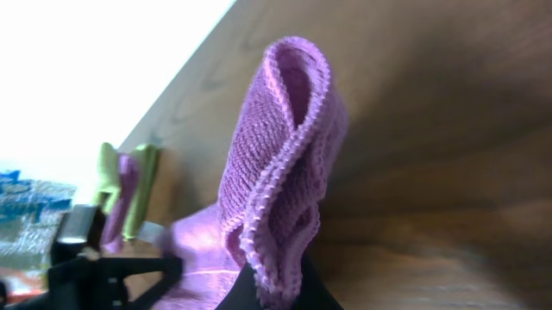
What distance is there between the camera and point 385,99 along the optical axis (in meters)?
0.158

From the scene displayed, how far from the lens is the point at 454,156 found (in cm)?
12.4

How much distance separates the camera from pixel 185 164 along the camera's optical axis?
0.361 metres

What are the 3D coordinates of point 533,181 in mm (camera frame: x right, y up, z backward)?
(96, -10, -102)

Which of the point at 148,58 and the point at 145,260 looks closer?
the point at 145,260

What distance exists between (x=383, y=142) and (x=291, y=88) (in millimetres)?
71

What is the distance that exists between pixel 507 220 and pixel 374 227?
55 mm

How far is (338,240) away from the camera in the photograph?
0.159 meters

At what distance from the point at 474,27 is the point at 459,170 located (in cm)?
6.9

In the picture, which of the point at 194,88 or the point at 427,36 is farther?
the point at 194,88

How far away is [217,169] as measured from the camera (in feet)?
0.955

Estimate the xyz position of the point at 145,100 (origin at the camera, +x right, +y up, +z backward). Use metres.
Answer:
(-0.293, 0.123, -0.638)

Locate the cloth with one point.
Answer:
(276, 164)

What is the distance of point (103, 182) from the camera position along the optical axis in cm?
41.4

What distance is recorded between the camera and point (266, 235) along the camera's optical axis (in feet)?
0.269

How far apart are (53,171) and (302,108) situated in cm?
124.6

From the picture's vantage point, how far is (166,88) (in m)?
0.531

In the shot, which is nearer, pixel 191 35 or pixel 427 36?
pixel 427 36
